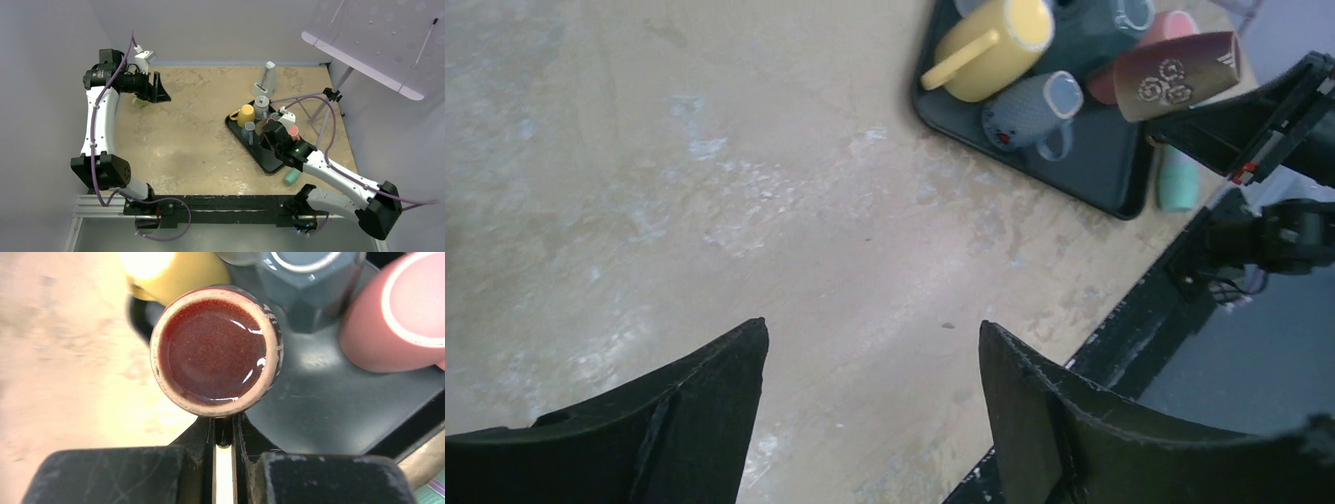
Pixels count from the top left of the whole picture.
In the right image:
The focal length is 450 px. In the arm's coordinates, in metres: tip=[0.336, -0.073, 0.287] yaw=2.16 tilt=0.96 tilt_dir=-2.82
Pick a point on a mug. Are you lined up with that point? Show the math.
Mug: at (1181, 73)
Spot straight below the gripper: (777, 301)
Gap right in the image ≈ 0.306 m
Gap up in the image ≈ 0.194 m
Image right, in the arm's axes = (cos(yaw), sin(yaw)) = (cos(2.16), sin(2.16)) = (-0.556, 0.831)
Image up, in the arm's axes = (-sin(yaw), cos(yaw)) = (-0.831, -0.556)
Move = gap right * image right + gap up * image up = 0.306 * (-0.556, 0.831) + 0.194 * (-0.831, -0.556) = (-0.331, 0.146) m
Goal = tip + move = (0.336, -0.073) + (-0.331, 0.146) = (0.005, 0.073) m
Length of the move = sqrt((-0.331)^2 + 0.146^2) = 0.362 m
Lined up (within 0.02 m)? 0.362 >= 0.02, so no
